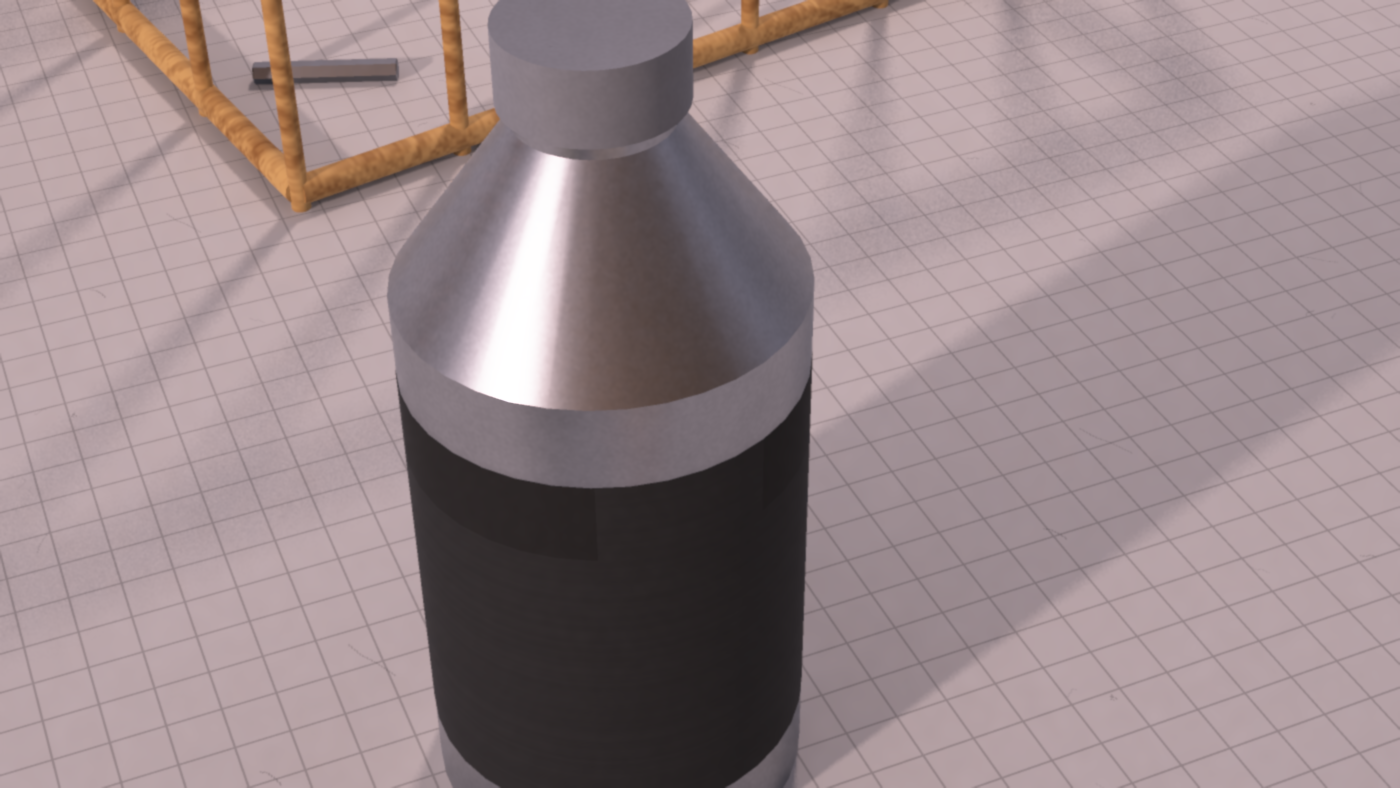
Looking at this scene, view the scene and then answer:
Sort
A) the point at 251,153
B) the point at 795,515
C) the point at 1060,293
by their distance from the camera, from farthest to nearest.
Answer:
the point at 251,153 > the point at 1060,293 > the point at 795,515

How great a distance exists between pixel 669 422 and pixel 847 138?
0.268 m

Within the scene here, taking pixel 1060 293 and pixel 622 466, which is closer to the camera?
pixel 622 466

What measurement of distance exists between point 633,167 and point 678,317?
2.3 cm

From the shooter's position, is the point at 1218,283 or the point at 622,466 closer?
the point at 622,466

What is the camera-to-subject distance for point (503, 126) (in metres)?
0.321

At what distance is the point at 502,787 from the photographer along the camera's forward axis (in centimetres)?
37.4

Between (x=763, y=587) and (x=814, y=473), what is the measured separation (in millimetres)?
113

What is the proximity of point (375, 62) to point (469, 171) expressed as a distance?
0.280 meters

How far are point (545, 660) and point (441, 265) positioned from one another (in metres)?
0.069

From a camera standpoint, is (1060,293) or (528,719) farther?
(1060,293)

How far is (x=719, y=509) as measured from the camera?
33.3cm

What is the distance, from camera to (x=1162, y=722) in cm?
40.6

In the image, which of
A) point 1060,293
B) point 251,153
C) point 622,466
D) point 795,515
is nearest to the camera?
point 622,466

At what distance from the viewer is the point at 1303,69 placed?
23.56 inches

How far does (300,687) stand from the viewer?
414mm

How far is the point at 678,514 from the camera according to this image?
32.9cm

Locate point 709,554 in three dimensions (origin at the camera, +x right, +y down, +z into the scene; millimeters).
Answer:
(2, 25, 337)

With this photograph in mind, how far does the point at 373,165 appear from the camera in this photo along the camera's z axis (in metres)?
0.549

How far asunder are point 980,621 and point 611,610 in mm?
114

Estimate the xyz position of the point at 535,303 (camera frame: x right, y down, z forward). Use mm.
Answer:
(-24, -13, 314)

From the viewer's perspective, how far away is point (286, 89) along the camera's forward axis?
52.3cm

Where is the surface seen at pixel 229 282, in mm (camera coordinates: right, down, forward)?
(-115, -27, 521)
